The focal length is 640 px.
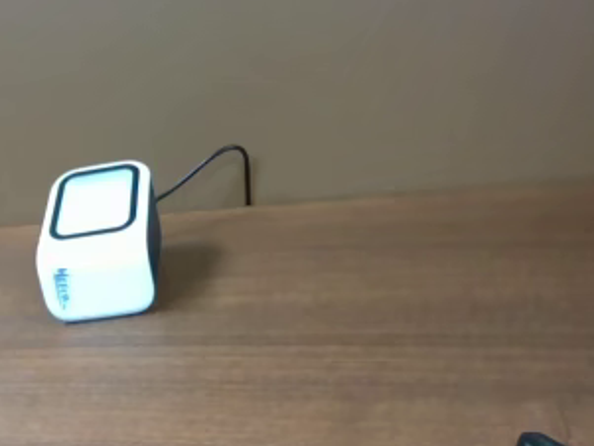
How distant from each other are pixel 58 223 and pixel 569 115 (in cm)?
43.9

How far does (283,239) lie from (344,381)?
0.654 ft

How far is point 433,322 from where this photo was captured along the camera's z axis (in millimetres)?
440

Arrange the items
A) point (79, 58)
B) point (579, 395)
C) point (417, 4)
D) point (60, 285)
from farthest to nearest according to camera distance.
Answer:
1. point (79, 58)
2. point (417, 4)
3. point (60, 285)
4. point (579, 395)

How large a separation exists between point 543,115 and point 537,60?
49 mm

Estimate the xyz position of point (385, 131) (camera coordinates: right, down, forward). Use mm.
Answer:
(78, -84, 603)

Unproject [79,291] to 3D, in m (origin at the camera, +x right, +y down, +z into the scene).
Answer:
(-0.166, 0.052, 0.471)

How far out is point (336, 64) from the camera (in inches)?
22.72

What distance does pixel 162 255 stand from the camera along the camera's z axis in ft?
1.872

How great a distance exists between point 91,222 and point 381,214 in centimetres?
25.8

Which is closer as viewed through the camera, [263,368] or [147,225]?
[263,368]

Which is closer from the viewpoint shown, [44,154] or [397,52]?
[397,52]

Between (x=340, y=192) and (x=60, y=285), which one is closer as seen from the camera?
(x=60, y=285)

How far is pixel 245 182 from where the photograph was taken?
0.638 m

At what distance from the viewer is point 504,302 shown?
45.0 cm

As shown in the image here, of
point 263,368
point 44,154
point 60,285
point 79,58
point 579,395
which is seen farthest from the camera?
point 44,154

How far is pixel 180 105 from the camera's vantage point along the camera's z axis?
605mm

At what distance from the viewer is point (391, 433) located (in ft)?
1.158

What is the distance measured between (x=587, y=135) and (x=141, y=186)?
1.263ft

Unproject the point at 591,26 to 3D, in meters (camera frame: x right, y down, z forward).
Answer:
(0.231, -0.157, 0.551)

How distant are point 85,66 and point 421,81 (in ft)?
1.017

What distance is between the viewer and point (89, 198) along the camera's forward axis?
505 millimetres

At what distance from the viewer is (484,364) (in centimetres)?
39.8
